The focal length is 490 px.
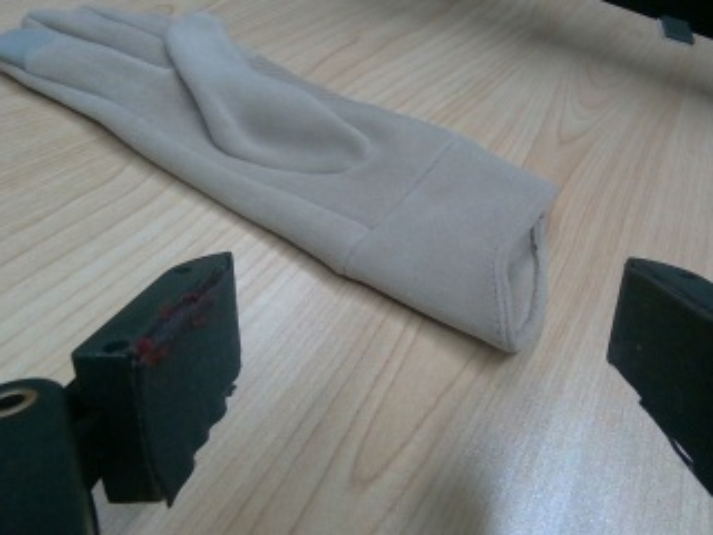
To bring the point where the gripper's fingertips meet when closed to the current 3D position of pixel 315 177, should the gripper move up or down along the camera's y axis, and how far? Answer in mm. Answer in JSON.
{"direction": "up", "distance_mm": 42}

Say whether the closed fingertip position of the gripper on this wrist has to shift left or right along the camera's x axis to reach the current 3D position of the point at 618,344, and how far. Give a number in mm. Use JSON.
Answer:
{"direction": "right", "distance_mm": 36}

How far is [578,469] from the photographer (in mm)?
122

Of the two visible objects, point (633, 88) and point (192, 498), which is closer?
point (192, 498)

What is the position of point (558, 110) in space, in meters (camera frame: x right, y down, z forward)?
(0.107, -0.083, 0.250)

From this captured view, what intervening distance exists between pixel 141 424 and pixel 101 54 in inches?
7.81

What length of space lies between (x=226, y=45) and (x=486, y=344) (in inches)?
6.87

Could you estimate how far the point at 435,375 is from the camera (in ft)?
0.45

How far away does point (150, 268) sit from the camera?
0.15m

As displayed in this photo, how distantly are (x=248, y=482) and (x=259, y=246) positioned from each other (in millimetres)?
75

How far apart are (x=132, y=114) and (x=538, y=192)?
0.16 meters

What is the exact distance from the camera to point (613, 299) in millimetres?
164

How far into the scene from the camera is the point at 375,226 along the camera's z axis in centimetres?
16.8

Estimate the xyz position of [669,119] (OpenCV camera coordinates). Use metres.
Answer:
(0.175, -0.083, 0.260)

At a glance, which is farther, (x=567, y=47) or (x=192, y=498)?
(x=567, y=47)

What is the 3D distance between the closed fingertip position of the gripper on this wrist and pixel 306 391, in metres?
0.04

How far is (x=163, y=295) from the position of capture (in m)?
0.08

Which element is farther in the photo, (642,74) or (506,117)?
(642,74)

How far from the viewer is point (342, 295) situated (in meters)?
0.15

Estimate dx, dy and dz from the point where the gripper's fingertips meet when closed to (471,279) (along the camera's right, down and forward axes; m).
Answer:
(0.021, -0.004, 0.040)

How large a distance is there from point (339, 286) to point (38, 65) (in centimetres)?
16.2

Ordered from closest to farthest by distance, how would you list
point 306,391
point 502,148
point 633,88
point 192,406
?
point 192,406, point 306,391, point 502,148, point 633,88

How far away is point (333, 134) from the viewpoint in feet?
0.63

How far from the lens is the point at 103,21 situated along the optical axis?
22.4 cm

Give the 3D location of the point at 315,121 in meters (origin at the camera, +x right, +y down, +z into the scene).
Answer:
(-0.016, -0.058, 0.192)

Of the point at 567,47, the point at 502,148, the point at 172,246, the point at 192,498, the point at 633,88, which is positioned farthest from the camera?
the point at 567,47

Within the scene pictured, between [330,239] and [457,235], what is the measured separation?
43 millimetres
